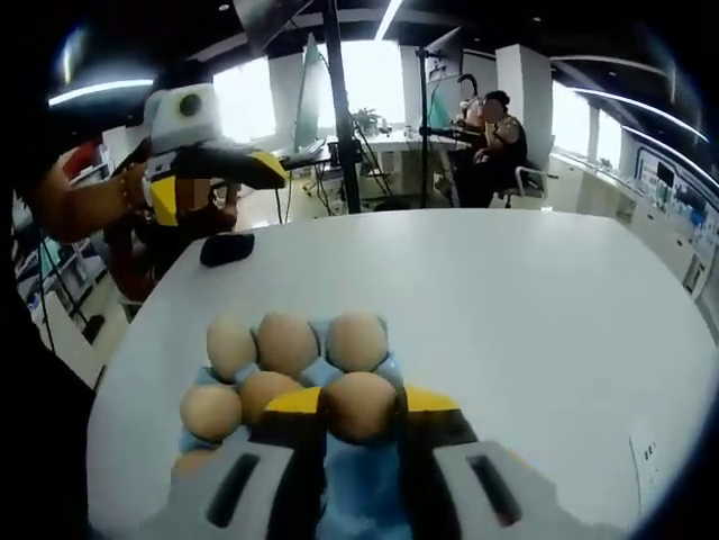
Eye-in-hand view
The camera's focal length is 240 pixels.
The distance between the camera and point column 402, row 124 comes out to 3345 mm.
The distance between the camera and point column 404, row 257 comes out to 290 mm.
The distance between the camera and the worktop at column 539, row 304 comes out to 202 mm.
The distance between the camera and point column 547, row 244 comes out to 296 mm.
The distance between the camera and point column 358, row 111 comes out to 2232 mm.
The distance between the camera and point column 362, row 430 comes out to 95 mm.
